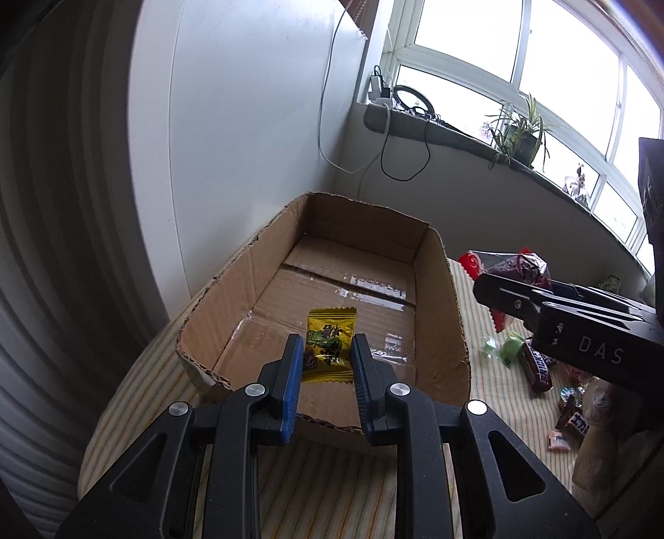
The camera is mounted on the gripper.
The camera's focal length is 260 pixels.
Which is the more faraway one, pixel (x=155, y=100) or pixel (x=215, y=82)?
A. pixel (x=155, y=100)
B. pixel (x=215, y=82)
B
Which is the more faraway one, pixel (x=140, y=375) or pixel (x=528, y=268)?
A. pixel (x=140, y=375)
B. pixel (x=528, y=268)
A
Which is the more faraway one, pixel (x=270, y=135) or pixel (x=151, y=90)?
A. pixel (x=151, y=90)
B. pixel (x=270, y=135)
B
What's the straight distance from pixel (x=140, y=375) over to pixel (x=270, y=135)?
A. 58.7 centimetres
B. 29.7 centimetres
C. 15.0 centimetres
B
